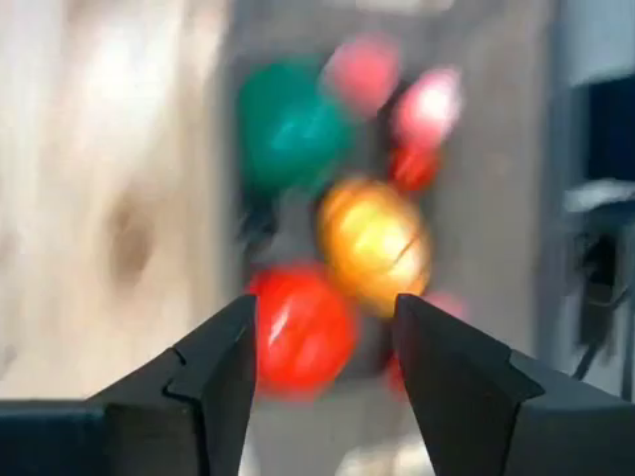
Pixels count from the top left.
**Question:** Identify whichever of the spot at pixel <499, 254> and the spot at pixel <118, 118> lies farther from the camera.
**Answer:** The spot at pixel <499, 254> is more distant.

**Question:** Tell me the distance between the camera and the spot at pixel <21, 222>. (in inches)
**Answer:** Somewhere near 6.8 inches.

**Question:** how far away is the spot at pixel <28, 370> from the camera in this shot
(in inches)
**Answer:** It's roughly 7.0 inches from the lens.

